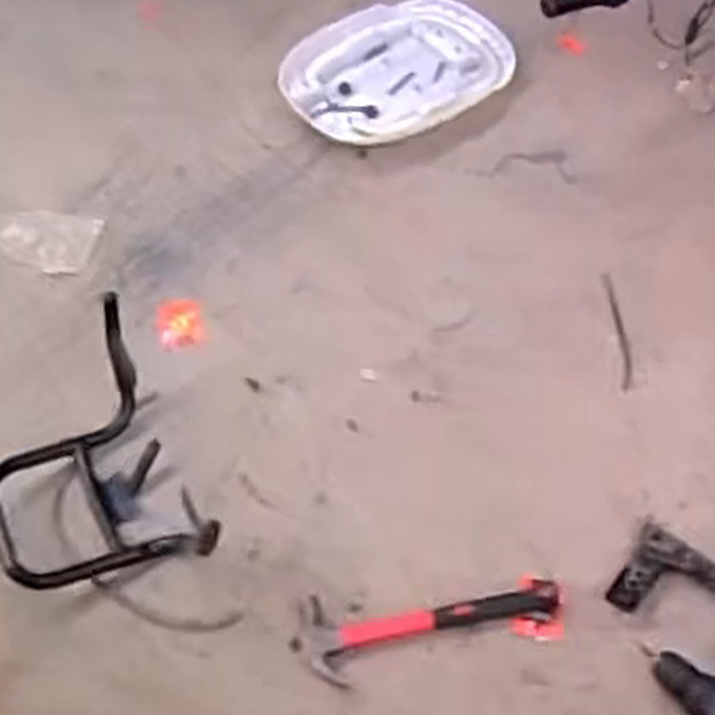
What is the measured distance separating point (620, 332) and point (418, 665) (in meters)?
0.506

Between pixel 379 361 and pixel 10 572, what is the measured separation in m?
0.485

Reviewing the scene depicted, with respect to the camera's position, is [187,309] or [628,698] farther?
[187,309]

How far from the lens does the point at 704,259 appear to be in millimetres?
1528

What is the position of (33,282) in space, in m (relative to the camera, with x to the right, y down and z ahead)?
(-0.433, -0.105, 1.567)

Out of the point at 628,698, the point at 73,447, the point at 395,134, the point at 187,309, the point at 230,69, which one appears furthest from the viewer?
the point at 230,69

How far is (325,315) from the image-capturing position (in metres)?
1.509

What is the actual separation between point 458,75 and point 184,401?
27.18 inches

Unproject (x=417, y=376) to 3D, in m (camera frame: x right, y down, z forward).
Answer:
(0.076, 0.023, 1.450)

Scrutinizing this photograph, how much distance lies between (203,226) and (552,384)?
0.539 m

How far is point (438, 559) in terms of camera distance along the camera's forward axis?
4.244ft

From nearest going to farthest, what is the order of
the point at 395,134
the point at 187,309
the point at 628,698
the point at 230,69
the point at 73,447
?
the point at 628,698, the point at 73,447, the point at 187,309, the point at 395,134, the point at 230,69

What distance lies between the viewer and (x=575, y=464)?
1.366m

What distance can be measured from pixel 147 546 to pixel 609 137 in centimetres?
87.0

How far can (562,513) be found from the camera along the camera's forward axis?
132.6 centimetres

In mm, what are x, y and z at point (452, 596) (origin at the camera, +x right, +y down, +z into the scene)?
(105, 254, 1272)

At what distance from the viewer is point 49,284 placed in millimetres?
1566

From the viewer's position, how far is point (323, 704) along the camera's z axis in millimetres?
1213

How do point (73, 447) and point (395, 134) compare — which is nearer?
point (73, 447)

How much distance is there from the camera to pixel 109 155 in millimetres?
1839

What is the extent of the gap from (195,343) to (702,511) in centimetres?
65.4

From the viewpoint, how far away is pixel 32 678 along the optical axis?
1228 mm
